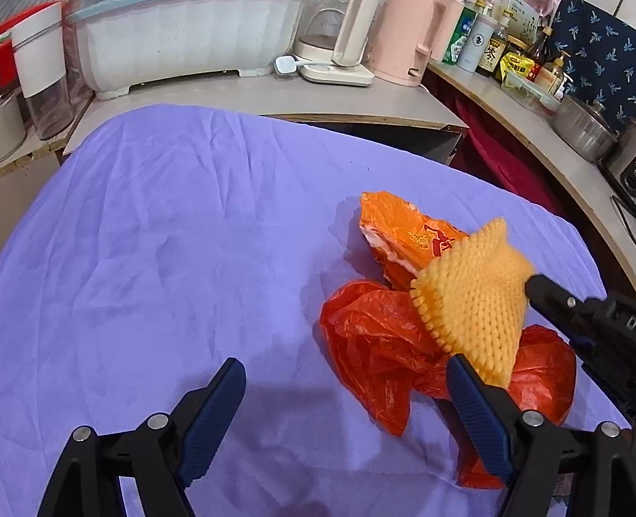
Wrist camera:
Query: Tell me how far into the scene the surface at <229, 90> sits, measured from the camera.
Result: 40.5 cm.
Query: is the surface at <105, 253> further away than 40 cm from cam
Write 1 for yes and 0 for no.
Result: 0
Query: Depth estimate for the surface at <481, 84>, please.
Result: 58.0 cm.
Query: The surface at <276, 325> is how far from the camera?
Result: 17.1 cm.
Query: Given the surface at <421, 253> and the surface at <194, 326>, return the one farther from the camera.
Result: The surface at <421, 253>.
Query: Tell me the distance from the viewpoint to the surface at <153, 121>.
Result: 27.0 cm.
